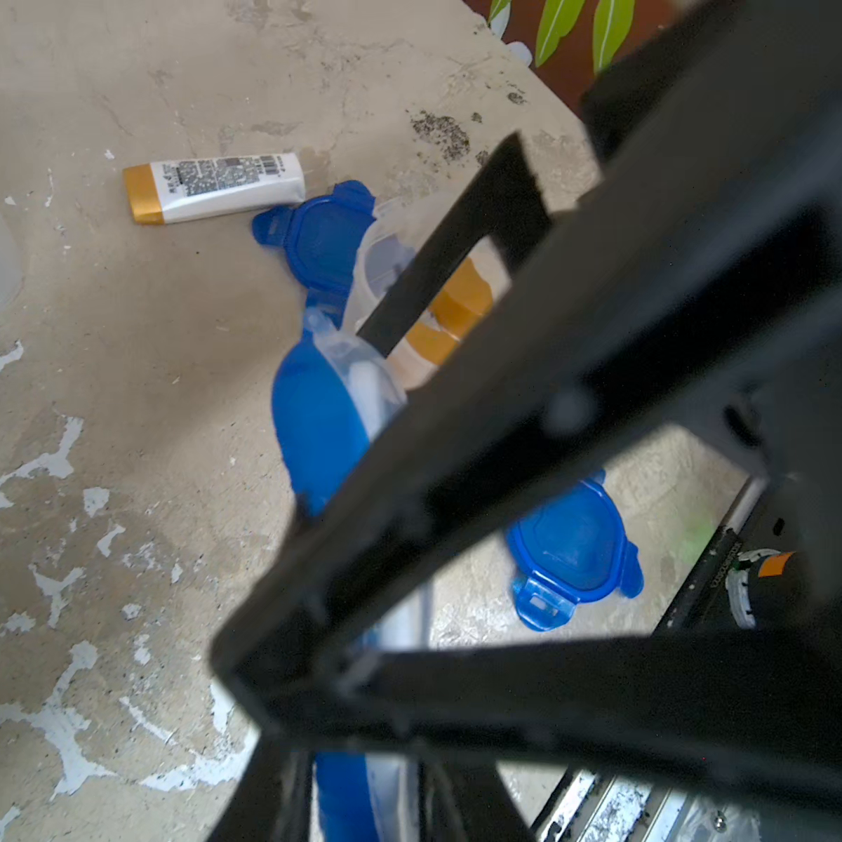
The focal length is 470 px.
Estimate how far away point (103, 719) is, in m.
0.228
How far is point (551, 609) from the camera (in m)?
0.291
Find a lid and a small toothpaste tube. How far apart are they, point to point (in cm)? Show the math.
Lid: at (573, 551), depth ≈ 30.7 cm
Small toothpaste tube: at (175, 191), depth ≈ 31.0 cm
Offset in the image plane ≈ 34.0 cm
Depth offset = 31.0 - 30.7 = 0.3 cm
Total distance = √(offset in the image plane² + depth offset²) = √(34.0² + 0.3²) = 34.0 cm
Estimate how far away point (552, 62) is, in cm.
53.3
